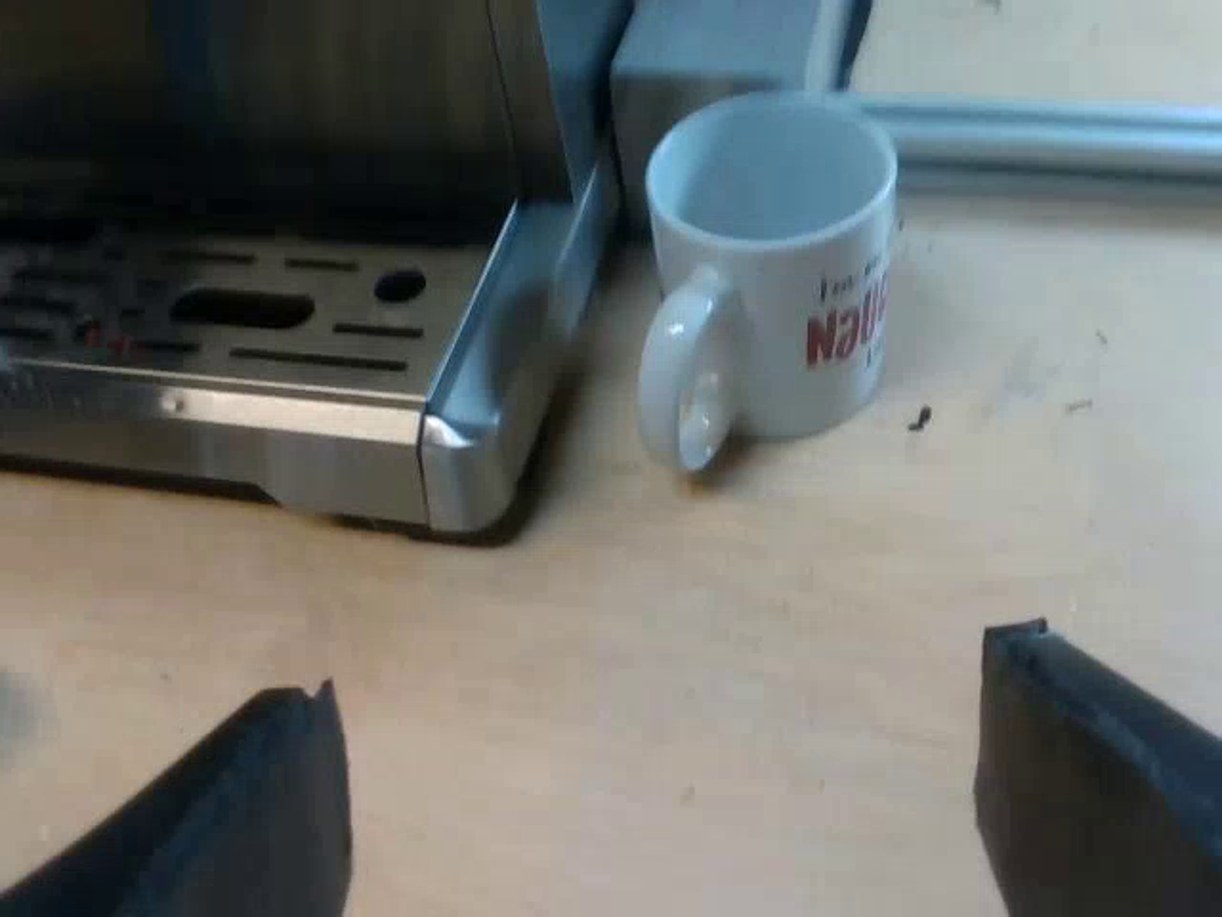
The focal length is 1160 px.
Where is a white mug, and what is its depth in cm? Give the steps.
Location: (770, 186)
Endpoints: (761, 437), (774, 93)
Apparent size = √((774 − 761)² + (437 − 93)²) = 344 px
True size ≈ 12.0 cm
Distance from the camera = focal length × true size ÷ apparent size = 1160 × 12.0 ÷ 344 = 40.5 cm
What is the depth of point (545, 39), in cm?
40.5
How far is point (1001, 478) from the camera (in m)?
0.41
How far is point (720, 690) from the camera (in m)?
0.37
